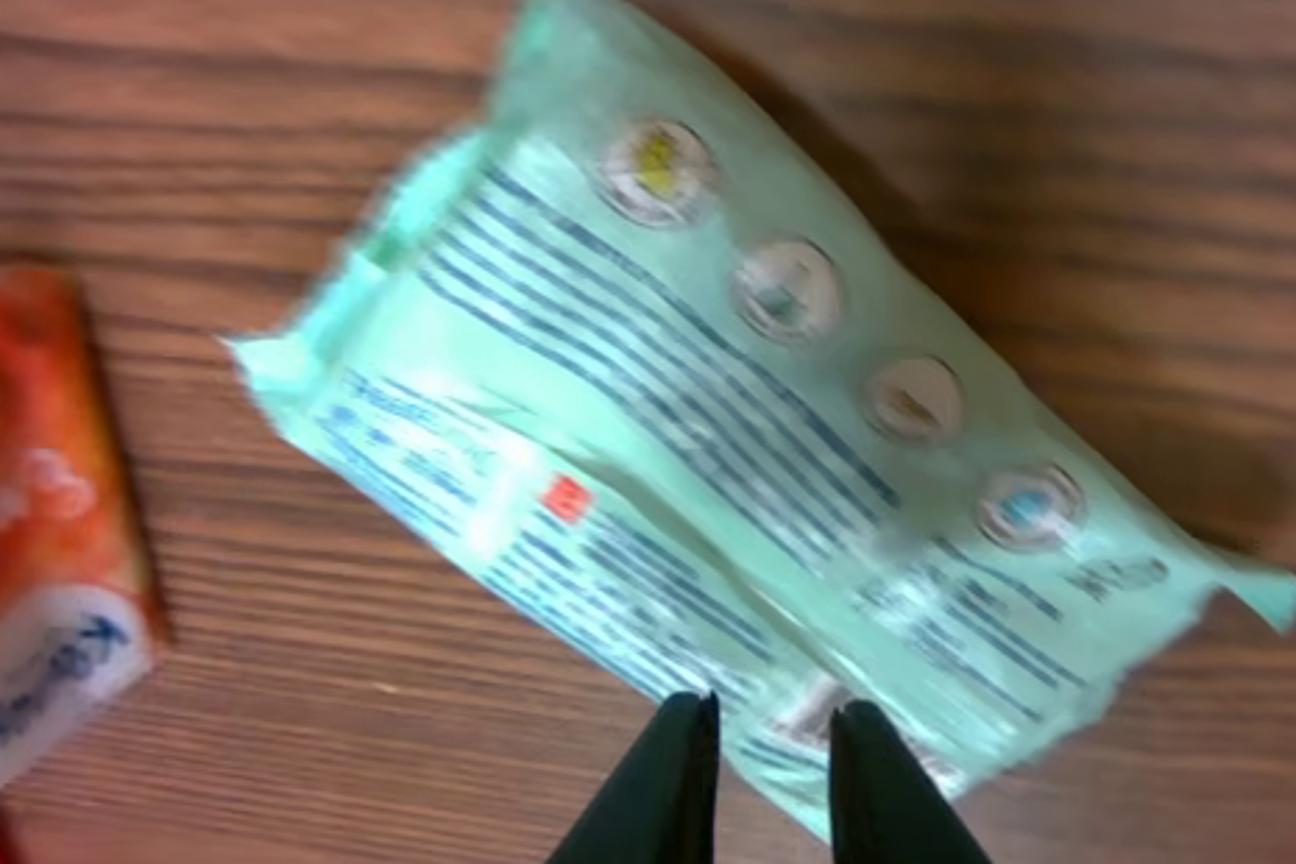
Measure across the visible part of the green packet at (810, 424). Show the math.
Actual span ≈ 6.8 cm
Edge pixels: (605, 666), (925, 290)
Span in the image = √((925 - 605)² + (666 - 290)²) = 494 px
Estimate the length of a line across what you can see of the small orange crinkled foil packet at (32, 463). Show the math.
Actual span ≈ 7.7 cm
Edge pixels: (32, 268), (32, 762)
Span in the image = 762 - 268 = 494 px
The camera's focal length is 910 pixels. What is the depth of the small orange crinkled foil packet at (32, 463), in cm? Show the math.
Distance from the camera = focal length × actual span / span in the image = 910 × 7.7 / 494 = 14.2 cm
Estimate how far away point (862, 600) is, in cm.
11.9
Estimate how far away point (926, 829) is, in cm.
6.5
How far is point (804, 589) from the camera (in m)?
0.119
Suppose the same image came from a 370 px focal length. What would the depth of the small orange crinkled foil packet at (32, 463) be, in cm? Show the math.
Distance from the camera = focal length × actual span / span in the image = 370 × 7.7 / 494 = 5.8 cm
